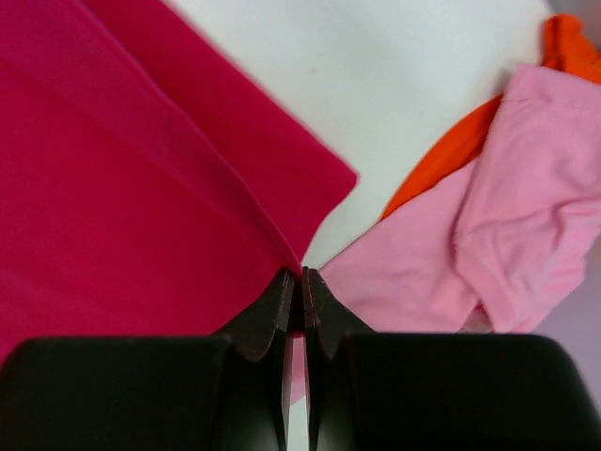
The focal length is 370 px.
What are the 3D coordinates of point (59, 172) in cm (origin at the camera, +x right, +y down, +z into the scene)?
(-12.0, -2.6, 18.4)

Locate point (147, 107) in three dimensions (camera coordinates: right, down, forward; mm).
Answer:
(-76, -59, 187)

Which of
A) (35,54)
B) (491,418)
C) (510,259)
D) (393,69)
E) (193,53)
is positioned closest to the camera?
(491,418)

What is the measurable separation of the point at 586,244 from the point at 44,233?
15.16 inches

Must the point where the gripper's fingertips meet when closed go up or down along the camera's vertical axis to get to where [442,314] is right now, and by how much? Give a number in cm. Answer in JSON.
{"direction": "down", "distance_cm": 5.3}

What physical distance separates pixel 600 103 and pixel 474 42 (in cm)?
9.5

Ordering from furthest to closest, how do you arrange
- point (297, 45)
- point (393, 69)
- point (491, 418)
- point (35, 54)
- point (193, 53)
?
point (393, 69)
point (297, 45)
point (193, 53)
point (35, 54)
point (491, 418)

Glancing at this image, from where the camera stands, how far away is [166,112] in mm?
190

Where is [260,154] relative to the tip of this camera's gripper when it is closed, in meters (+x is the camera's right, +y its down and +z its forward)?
(-0.023, -0.063, 0.079)

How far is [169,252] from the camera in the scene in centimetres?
21.4

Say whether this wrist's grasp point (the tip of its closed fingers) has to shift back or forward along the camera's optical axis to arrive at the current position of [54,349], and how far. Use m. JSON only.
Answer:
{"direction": "back", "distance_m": 0.115}

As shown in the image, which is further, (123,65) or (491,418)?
(123,65)

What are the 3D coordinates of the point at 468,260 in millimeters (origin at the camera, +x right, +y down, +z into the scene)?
(134, 29, 288)

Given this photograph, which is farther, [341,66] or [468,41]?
[468,41]

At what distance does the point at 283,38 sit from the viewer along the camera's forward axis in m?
0.22

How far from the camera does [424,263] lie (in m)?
0.30

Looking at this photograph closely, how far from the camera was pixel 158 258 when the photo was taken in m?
0.21

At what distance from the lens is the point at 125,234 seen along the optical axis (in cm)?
20.3

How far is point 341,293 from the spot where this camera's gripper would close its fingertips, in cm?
14.3

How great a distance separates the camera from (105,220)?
19.8 centimetres

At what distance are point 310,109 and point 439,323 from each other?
19.6 centimetres

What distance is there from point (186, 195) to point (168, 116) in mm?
43

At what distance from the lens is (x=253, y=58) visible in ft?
0.70

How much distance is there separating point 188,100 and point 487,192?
0.23 metres

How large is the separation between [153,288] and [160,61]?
4.98 inches

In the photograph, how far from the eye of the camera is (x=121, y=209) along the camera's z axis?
0.20 meters
